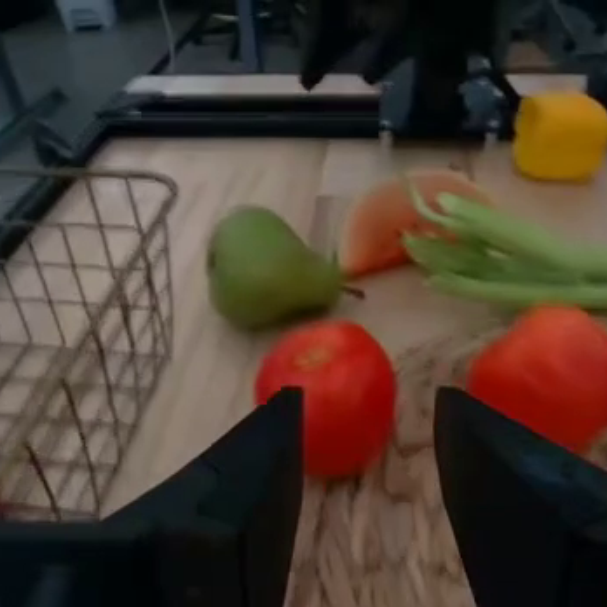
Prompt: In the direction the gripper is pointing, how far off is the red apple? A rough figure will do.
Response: Roughly 14cm

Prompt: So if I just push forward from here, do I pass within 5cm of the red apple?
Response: No

